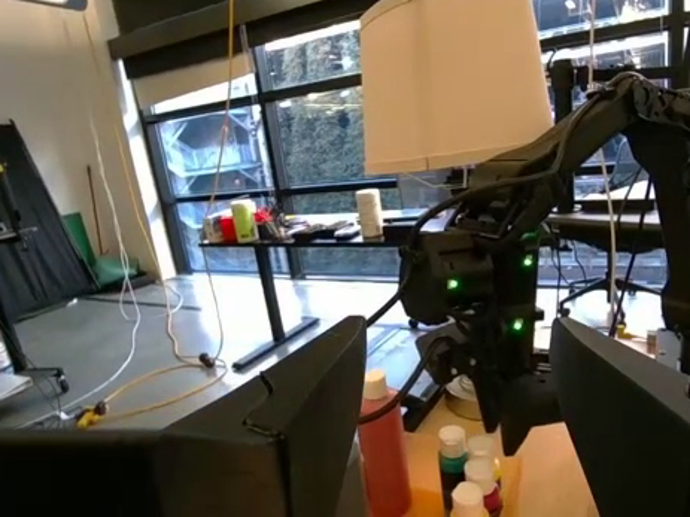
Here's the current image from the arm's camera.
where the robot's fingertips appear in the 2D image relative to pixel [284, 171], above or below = below
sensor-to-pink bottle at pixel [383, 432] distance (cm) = 50.1
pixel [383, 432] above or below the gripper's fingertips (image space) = below
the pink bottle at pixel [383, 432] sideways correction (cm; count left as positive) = 4.2
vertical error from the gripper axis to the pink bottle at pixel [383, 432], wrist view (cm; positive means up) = -29.1
